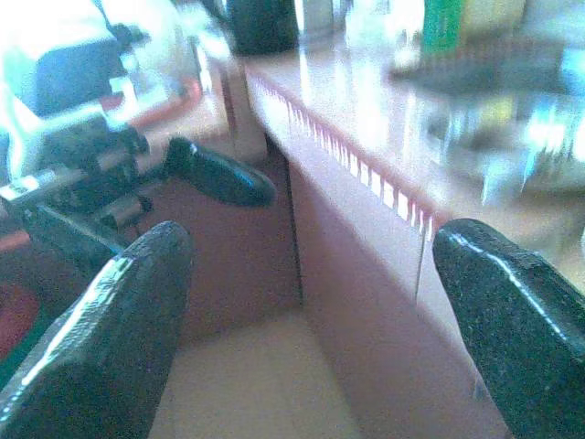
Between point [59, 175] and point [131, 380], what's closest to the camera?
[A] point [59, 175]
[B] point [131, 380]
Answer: B
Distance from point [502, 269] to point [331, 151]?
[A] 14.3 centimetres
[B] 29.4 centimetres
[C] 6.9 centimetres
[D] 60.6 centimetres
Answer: B
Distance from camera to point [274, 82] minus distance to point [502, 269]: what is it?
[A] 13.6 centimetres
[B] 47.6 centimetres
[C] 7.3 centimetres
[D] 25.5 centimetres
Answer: B
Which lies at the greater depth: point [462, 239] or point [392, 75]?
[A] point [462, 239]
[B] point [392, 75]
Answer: B
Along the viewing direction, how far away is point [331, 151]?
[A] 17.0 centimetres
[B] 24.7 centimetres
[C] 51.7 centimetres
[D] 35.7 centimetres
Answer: D
